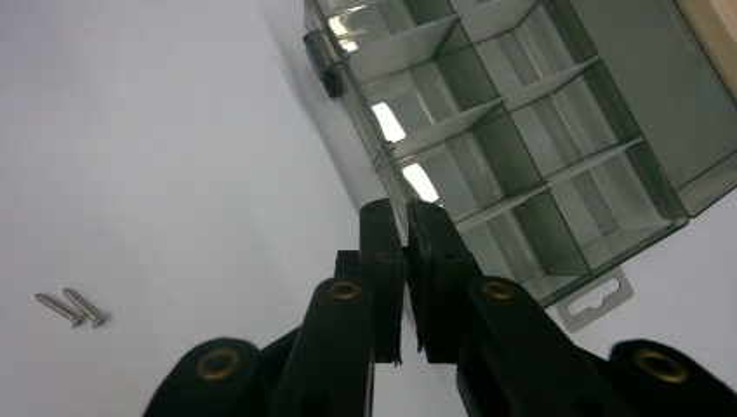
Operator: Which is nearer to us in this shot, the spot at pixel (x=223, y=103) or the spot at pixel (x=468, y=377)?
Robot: The spot at pixel (x=468, y=377).
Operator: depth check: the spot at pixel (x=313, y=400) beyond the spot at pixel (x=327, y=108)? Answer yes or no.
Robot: No.
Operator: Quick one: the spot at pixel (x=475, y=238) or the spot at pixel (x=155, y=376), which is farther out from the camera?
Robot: The spot at pixel (x=475, y=238).
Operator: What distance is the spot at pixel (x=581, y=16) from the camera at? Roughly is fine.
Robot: Approx. 0.25m.
